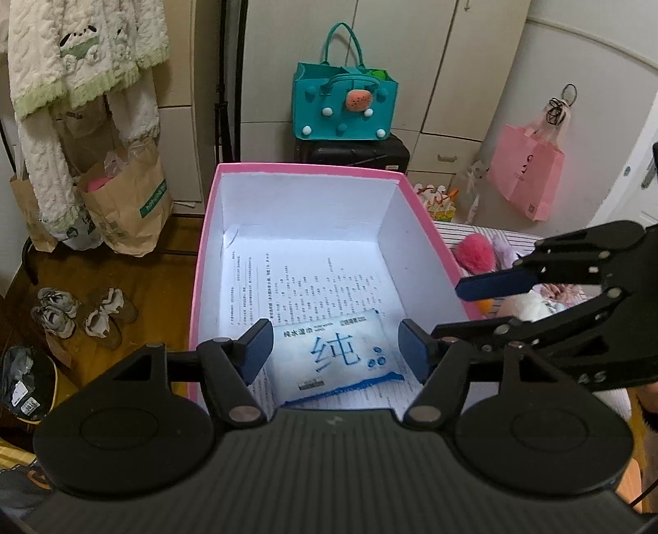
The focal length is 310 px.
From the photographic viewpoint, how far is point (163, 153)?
104.4 cm

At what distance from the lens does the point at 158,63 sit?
0.672m

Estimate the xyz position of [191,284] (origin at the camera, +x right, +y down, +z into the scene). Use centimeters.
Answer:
(-53.5, 11.6, 107.8)

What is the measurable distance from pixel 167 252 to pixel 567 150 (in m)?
1.522

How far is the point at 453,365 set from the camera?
0.277 feet

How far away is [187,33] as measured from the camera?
0.734 metres

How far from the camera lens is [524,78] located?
35.52 inches

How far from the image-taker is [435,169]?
127.4 cm

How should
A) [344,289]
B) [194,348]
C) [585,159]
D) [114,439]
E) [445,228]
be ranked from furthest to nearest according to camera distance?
[585,159] > [445,228] > [344,289] > [194,348] > [114,439]

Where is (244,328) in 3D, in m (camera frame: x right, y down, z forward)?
(-0.085, 0.073, 0.284)

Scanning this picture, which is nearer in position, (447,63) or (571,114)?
(571,114)

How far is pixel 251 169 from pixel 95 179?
85.5 cm

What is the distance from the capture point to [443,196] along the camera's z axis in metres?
1.285

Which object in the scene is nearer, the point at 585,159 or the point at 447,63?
the point at 585,159

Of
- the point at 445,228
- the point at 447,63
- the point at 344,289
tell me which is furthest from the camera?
the point at 447,63

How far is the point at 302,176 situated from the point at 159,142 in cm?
100.8

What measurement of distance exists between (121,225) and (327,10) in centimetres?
91.8

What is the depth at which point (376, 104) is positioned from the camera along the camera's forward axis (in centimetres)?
80.5

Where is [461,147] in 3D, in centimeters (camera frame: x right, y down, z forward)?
(56.8, -46.6, 120.9)

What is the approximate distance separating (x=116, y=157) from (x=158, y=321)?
0.589 m

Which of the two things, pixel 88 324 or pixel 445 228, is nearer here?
pixel 445 228

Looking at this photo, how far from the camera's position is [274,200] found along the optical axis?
33.0 cm

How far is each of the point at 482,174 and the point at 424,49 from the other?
1.960 ft
